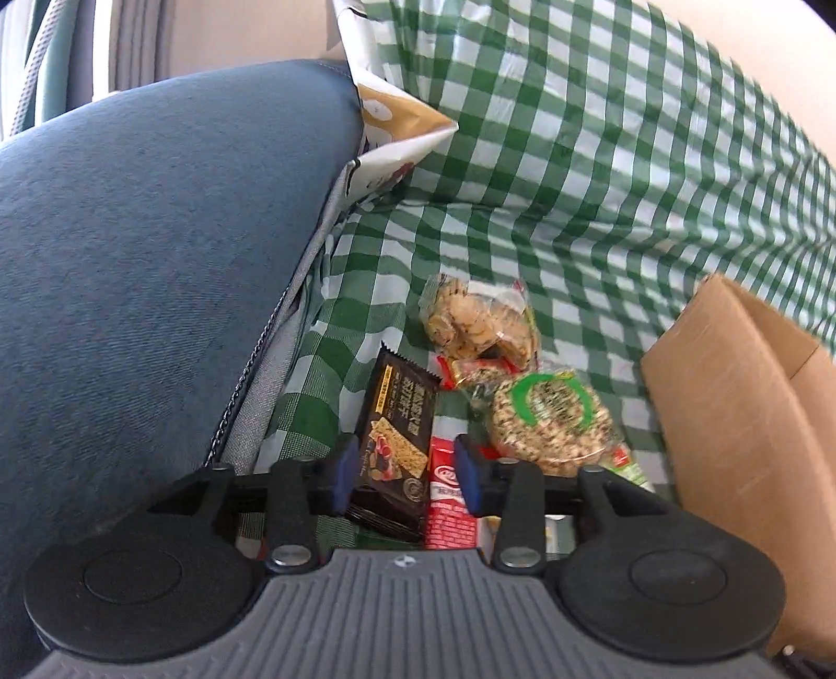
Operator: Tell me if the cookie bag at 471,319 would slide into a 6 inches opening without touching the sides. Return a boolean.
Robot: True
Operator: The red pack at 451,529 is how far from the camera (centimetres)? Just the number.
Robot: 19.0
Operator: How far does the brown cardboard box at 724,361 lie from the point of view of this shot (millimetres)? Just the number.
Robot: 236
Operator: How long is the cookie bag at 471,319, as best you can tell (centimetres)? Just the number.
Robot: 9.0
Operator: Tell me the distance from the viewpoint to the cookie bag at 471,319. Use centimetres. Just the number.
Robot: 27.5
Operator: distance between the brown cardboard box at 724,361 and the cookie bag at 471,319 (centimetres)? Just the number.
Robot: 21.6
